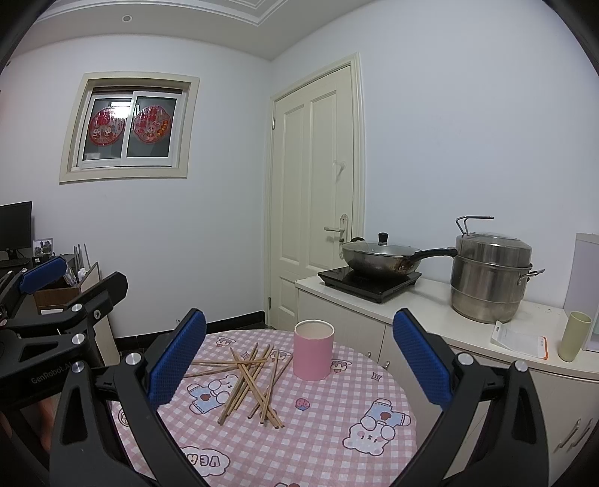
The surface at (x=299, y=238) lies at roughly 1633 mm from the camera.
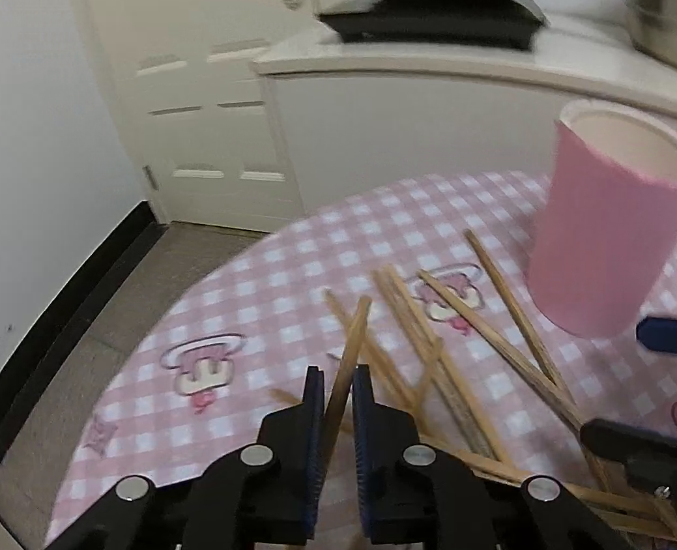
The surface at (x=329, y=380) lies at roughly 208 mm from the camera.
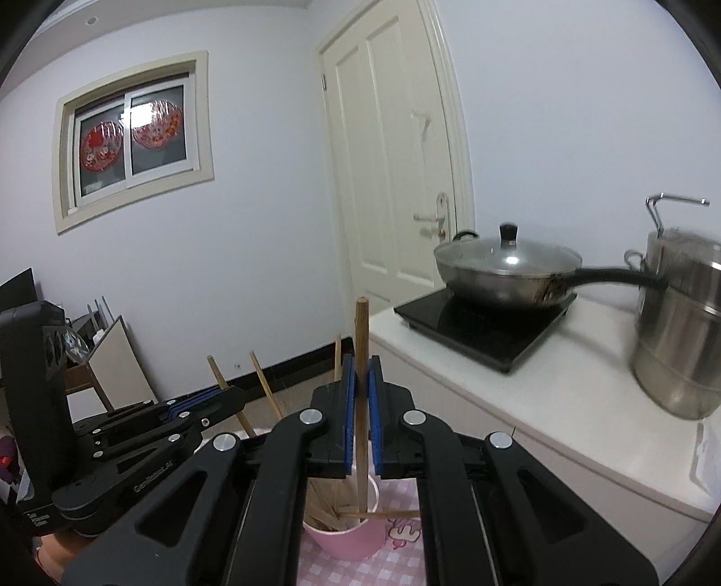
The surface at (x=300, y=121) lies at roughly 1395 mm from the camera.
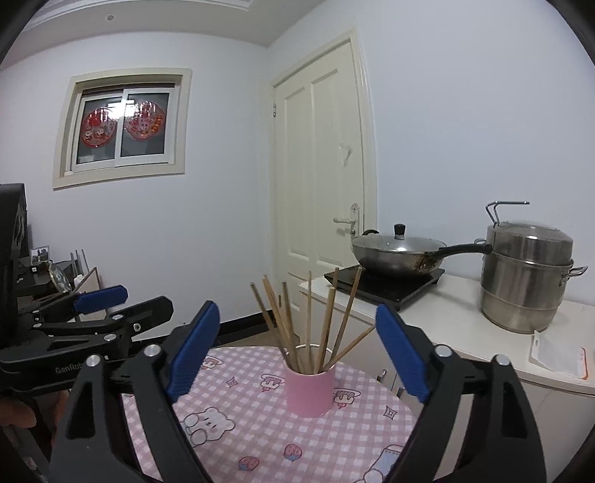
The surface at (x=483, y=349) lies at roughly 313 mm from the camera.
